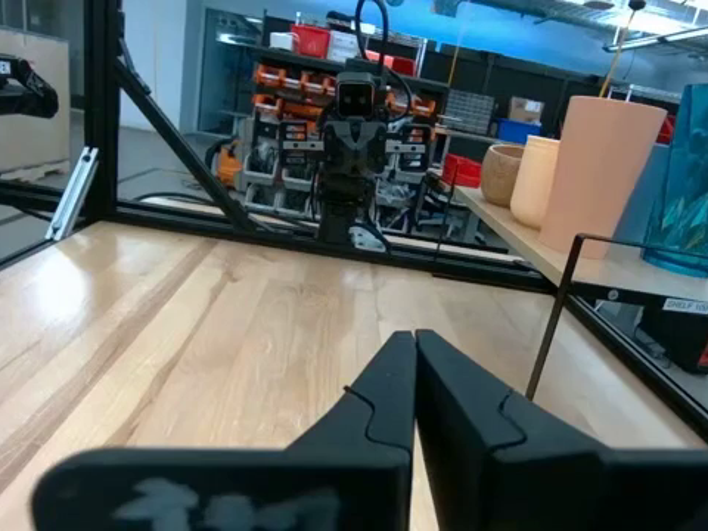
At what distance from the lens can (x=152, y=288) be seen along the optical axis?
1.790ft

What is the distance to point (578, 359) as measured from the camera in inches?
22.12

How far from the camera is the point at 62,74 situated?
3.698 m

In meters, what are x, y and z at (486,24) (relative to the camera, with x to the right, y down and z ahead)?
(1.233, -2.249, 4.414)

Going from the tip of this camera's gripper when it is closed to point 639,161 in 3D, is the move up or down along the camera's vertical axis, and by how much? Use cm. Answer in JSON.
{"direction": "up", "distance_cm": 10.5}

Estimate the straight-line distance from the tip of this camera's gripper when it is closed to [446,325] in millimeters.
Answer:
492

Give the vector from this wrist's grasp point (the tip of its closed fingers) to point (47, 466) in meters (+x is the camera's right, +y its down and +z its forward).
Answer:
(-0.199, 0.103, 0.182)

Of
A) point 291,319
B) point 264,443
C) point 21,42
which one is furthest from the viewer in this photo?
point 21,42

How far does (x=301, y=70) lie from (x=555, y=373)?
81.95 inches

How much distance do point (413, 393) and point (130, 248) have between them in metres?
0.651

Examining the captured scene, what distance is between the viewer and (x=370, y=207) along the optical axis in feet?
2.567

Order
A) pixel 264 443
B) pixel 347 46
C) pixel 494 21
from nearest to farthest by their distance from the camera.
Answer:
pixel 264 443
pixel 347 46
pixel 494 21

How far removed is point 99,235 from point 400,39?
13.701ft

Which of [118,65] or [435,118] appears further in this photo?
[435,118]

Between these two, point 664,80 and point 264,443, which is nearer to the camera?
point 264,443

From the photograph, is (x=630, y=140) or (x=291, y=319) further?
(x=291, y=319)

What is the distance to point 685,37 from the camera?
14.360 ft

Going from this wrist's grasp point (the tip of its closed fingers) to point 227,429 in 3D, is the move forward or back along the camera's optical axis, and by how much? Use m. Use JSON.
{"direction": "forward", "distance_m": 0.238}

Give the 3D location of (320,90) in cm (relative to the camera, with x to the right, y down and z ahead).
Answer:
(-15.5, -82.2, 225.1)

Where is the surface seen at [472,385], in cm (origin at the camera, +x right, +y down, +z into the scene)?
(1.9, 1.9, 7.5)

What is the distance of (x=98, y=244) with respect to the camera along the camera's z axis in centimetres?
64.3

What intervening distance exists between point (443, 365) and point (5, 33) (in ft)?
14.103

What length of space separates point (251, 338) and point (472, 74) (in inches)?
171.28

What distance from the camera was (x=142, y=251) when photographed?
25.47 inches

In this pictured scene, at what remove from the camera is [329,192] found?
2.417 ft

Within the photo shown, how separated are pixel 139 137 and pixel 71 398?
5.830 meters

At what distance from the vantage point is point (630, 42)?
445.2 cm
